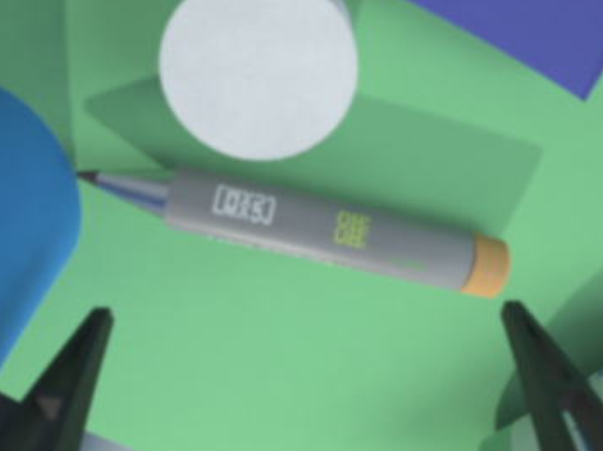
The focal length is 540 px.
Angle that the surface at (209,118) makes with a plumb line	90 deg
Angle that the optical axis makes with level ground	58 deg
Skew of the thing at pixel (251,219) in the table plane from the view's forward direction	81 deg
